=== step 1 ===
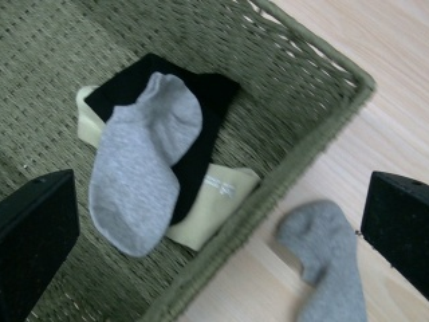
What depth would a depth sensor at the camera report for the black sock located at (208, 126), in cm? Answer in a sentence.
The distance between the lens and the black sock located at (208, 126) is 27.0cm.

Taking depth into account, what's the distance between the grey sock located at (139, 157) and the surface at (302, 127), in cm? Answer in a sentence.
A straight line from the grey sock located at (139, 157) to the surface at (302, 127) would be 14.4cm long.

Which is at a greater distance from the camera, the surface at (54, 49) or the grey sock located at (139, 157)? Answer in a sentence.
Looking at the surface at (54, 49) and the grey sock located at (139, 157), the one further back is the surface at (54, 49).

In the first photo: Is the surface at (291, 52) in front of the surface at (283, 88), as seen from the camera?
yes

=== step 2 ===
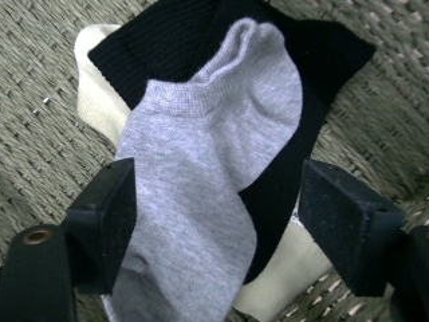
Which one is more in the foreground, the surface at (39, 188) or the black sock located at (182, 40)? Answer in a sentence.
The nearer to the camera, of the surface at (39, 188) and the black sock located at (182, 40), is the black sock located at (182, 40).

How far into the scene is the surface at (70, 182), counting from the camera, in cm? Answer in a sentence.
The surface at (70, 182) sits 17.5cm from the camera.

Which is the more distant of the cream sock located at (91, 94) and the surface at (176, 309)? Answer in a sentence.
Between the cream sock located at (91, 94) and the surface at (176, 309), the object deeper in the scene is the cream sock located at (91, 94).

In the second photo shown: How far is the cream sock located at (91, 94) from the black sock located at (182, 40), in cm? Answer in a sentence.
distance from the cream sock located at (91, 94) to the black sock located at (182, 40) is roughly 5.9cm

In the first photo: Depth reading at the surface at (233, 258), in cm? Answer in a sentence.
The estimated depth of the surface at (233, 258) from the camera is 27.2cm.

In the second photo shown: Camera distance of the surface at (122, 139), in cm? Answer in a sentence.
From the lens, the surface at (122, 139) is about 12.7cm away.

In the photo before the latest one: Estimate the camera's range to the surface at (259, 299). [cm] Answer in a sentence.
The distance between the camera and the surface at (259, 299) comes out to 26.7cm.

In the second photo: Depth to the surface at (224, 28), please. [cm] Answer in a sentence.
The surface at (224, 28) has a depth from the camera of 13.8cm.

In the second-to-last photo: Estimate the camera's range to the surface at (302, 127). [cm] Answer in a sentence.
The distance from the camera to the surface at (302, 127) is 26.6cm.

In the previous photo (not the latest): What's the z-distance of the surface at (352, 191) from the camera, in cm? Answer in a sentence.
From the look of it, the surface at (352, 191) is 28.3cm from the camera.

